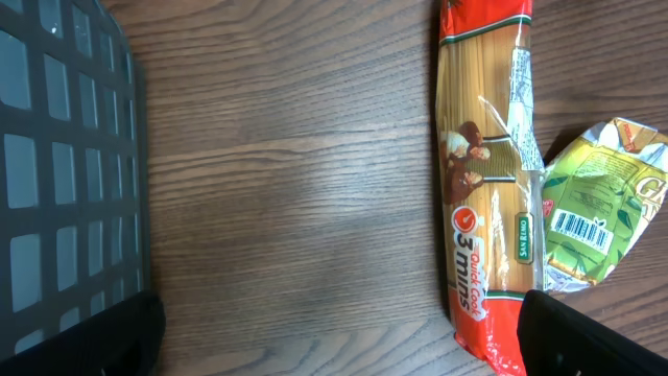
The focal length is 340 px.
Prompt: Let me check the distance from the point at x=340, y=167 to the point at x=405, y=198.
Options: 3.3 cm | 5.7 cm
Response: 5.7 cm

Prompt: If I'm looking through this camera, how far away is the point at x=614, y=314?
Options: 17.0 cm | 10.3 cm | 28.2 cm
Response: 28.2 cm

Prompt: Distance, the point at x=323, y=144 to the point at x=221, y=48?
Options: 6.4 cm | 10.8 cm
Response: 10.8 cm

